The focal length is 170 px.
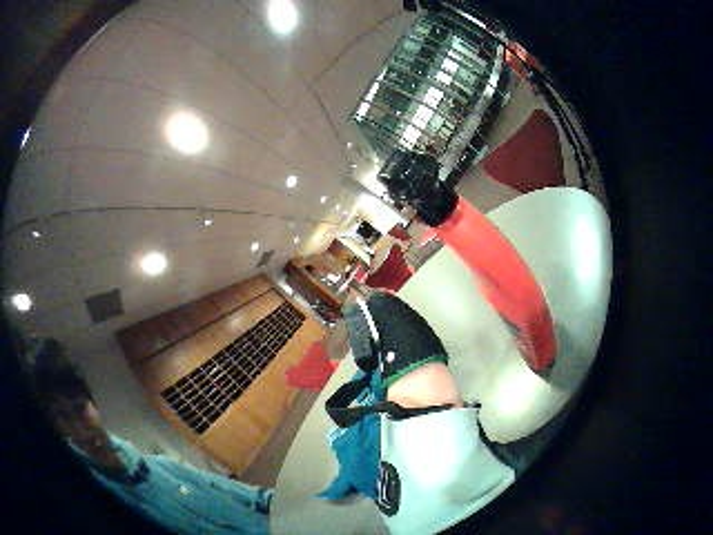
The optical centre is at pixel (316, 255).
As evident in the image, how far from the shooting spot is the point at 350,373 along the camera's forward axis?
53.2 cm

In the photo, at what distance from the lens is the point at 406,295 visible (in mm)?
603
